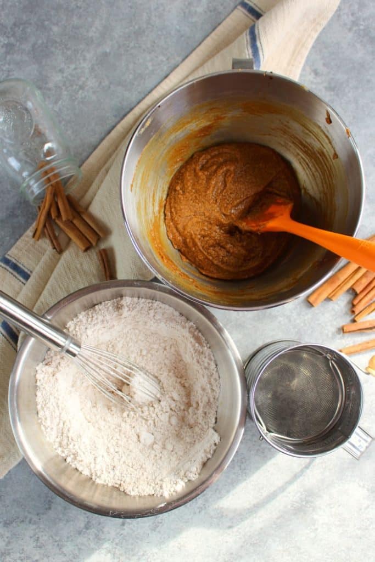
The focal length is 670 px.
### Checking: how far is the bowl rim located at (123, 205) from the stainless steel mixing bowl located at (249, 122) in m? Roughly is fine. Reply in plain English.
Looks like 0.15 m.

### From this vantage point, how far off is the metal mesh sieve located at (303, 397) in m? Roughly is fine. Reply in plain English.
The depth is 0.71 m.

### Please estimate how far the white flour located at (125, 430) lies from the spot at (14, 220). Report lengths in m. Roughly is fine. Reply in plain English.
Straight line: 0.26 m.

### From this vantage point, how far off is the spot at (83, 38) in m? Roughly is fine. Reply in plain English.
About 0.75 m.

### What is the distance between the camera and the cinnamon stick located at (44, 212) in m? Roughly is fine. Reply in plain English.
About 0.71 m from the camera.

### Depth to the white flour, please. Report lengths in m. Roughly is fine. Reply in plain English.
That's 0.67 m.

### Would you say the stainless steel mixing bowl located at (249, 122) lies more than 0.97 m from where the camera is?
no

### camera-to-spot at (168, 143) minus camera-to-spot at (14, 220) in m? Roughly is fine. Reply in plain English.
Depth difference is -0.11 m.

